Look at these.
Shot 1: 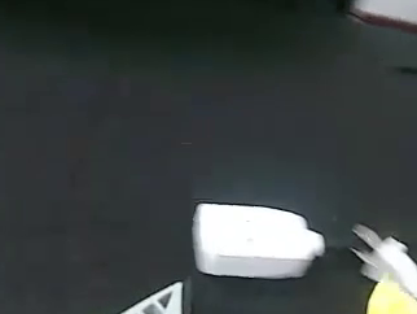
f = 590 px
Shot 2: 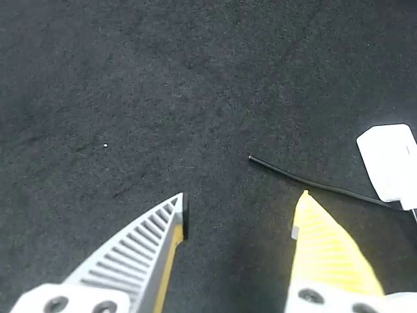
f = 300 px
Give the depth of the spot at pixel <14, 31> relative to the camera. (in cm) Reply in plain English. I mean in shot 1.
Maybe 37 centimeters.

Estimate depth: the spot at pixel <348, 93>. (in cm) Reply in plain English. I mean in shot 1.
About 39 centimeters.

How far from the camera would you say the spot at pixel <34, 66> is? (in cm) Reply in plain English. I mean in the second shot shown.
Estimated at 22 centimeters.

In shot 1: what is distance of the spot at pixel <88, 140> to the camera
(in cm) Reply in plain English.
Looks like 32 centimeters.

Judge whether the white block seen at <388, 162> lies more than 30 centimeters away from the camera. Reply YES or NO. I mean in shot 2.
NO

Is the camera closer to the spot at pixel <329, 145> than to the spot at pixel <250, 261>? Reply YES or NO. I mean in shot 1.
NO

